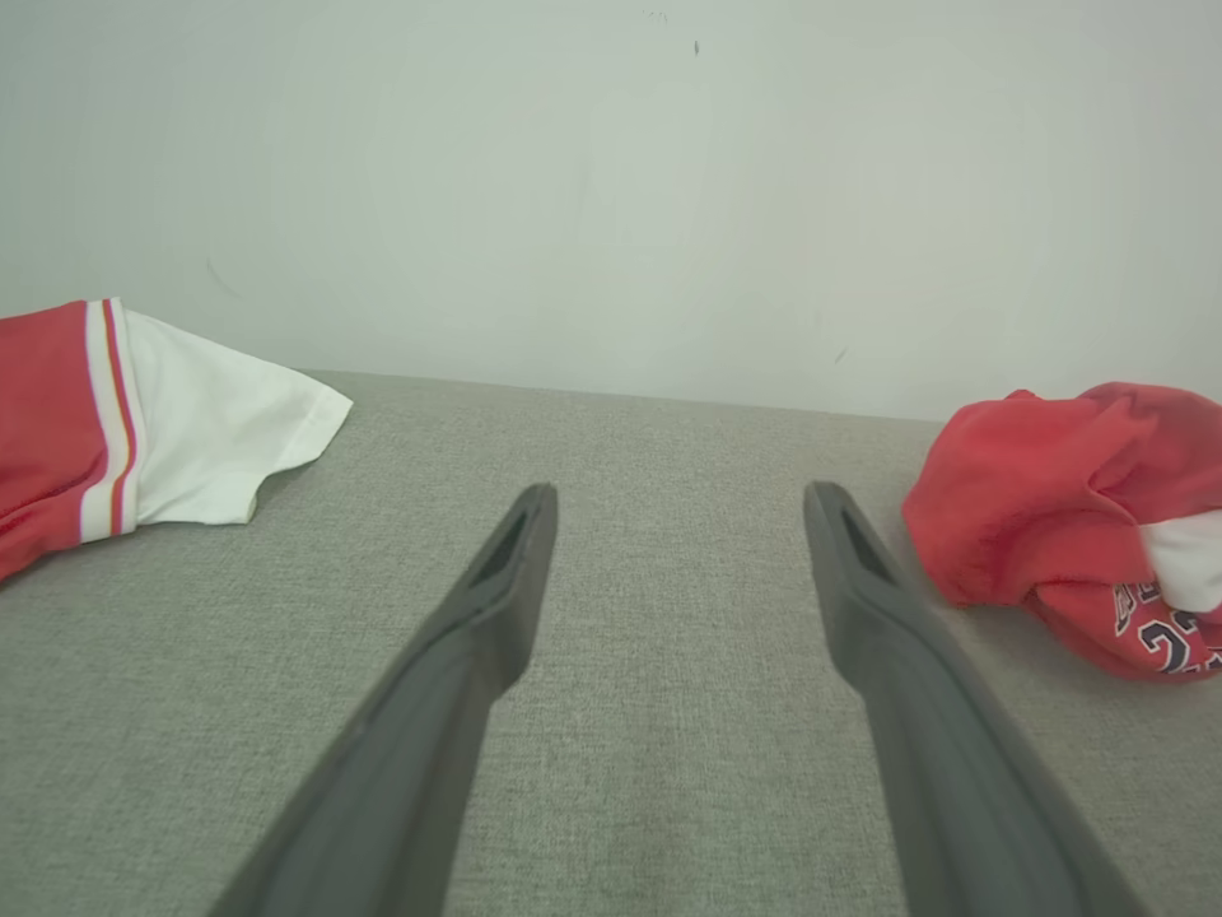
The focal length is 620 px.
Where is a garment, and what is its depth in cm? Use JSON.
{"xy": [1094, 517], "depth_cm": 22.7}
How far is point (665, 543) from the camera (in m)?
0.29
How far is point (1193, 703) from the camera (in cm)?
25.1
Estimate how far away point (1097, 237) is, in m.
0.60
